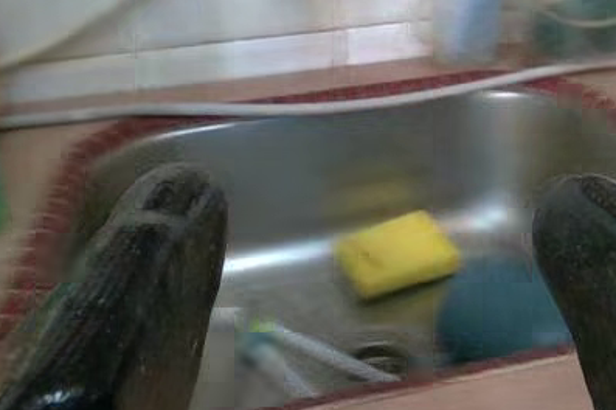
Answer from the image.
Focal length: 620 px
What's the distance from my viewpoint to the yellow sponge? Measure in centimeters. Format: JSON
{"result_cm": 53.8}

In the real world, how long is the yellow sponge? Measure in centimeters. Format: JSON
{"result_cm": 9.6}

